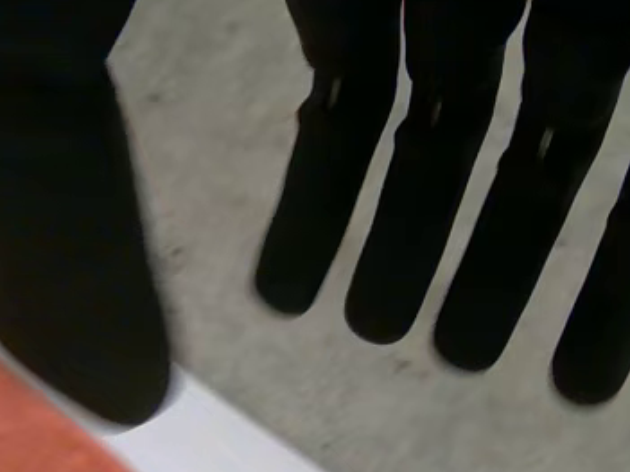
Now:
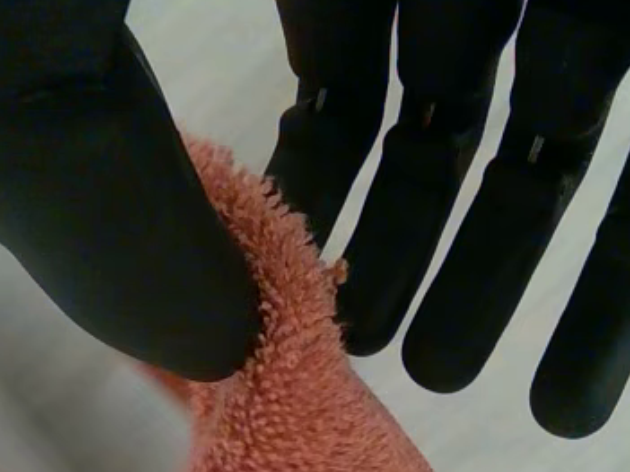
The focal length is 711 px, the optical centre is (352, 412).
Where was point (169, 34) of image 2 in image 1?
out of view
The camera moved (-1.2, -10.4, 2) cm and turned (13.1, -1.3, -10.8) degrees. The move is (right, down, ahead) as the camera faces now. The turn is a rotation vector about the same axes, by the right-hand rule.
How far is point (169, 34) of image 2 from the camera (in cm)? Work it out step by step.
Match in image 1: out of view, so can't triangulate
Depth by eye ≈ 60.6 cm
